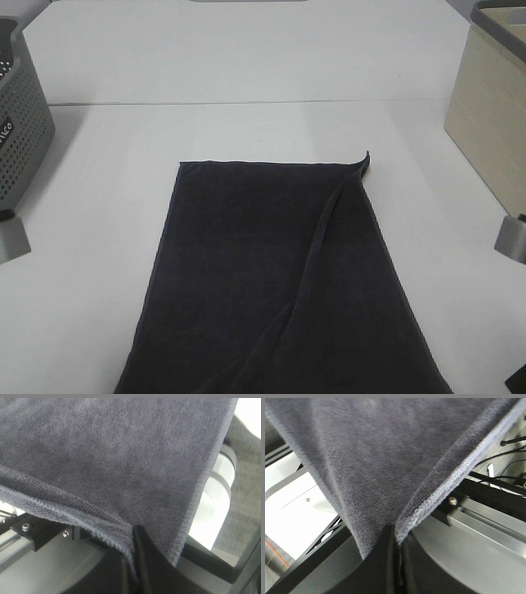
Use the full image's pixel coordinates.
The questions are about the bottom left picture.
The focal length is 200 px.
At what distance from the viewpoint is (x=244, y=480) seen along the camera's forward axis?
1.026 metres

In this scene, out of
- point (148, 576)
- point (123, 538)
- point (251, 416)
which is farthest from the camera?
point (251, 416)

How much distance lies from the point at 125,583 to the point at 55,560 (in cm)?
31.3

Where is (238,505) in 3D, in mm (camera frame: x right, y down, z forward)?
(563, 84, 1071)

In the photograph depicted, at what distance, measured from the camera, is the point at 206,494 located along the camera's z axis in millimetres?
425

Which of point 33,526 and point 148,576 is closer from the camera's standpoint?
point 148,576

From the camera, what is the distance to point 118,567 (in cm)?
7.6

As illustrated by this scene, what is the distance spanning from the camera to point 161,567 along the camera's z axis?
0.251 feet

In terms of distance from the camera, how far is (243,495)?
1.048 m

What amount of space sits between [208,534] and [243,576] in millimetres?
316

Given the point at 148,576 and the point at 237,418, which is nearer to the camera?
the point at 148,576

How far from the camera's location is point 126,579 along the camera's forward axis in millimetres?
69

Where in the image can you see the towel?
(114, 451)

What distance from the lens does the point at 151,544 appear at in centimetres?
9.5

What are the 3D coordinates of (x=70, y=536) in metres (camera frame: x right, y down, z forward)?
(-0.093, 0.075, 0.320)

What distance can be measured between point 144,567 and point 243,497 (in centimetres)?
112.9

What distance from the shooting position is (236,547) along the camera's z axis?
3.814ft

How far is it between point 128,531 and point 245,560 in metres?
0.155
